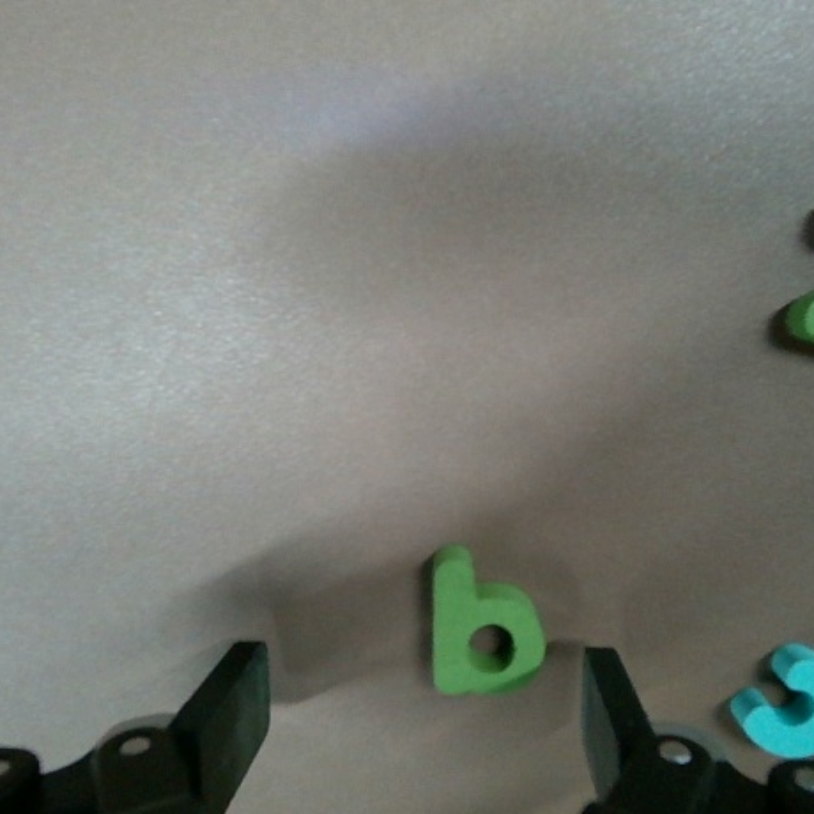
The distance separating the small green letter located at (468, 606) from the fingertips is 33 millimeters.
